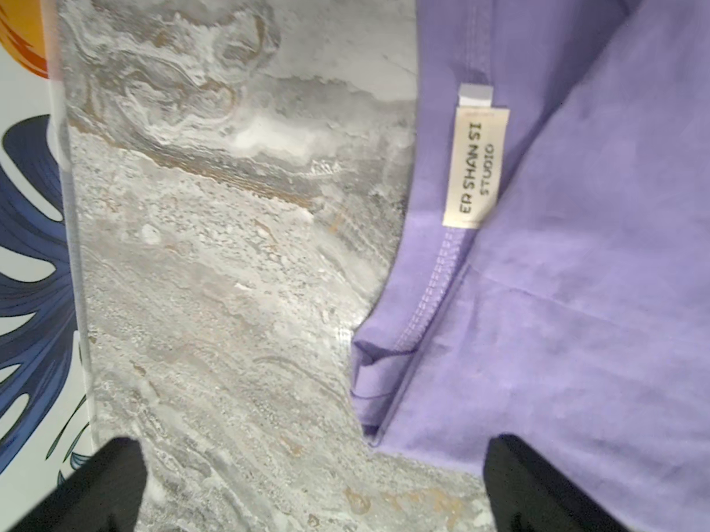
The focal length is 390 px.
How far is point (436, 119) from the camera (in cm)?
13.9
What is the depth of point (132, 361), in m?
0.23
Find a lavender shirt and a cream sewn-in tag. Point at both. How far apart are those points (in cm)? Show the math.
Lavender shirt: at (649, 321), depth ≈ 13.7 cm
Cream sewn-in tag: at (479, 122), depth ≈ 13.5 cm
Gap in the image plane ≈ 8.9 cm
Depth gap = 13.7 − 13.5 = 0.2 cm
Distance = √(gap in the image plane² + depth gap²) = √(8.9² + 0.2²) = 8.9 cm
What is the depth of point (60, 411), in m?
0.30
